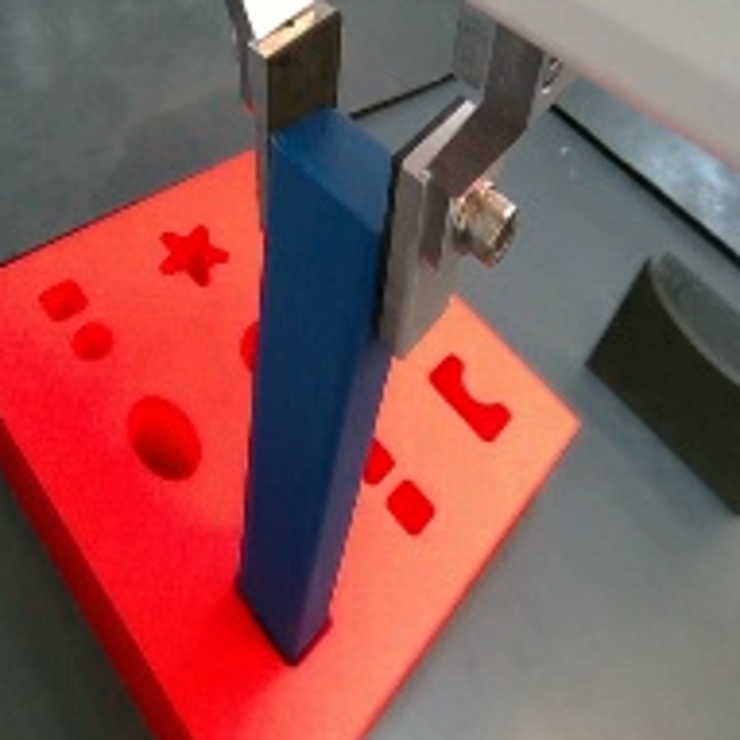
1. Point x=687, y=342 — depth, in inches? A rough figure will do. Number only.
15
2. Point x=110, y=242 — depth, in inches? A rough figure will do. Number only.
12
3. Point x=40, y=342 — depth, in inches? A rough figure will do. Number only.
10
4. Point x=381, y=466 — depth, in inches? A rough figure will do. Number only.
12
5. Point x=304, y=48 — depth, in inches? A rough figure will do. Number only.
5
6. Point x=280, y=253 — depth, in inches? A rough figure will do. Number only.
6
